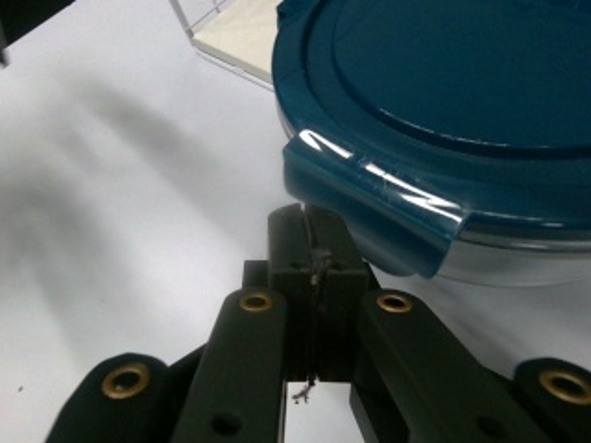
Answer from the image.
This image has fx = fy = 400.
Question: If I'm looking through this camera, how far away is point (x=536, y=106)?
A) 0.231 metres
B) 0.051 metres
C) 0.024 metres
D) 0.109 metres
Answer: D

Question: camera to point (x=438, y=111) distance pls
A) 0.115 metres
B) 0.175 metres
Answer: A

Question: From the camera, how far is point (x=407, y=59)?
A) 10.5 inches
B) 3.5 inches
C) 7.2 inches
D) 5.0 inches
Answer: D

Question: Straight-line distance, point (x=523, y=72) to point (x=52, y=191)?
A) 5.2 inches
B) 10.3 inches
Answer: B

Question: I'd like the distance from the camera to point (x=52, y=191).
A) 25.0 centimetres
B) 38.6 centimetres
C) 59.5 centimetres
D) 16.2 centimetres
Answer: A

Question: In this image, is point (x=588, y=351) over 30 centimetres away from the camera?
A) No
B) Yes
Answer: A

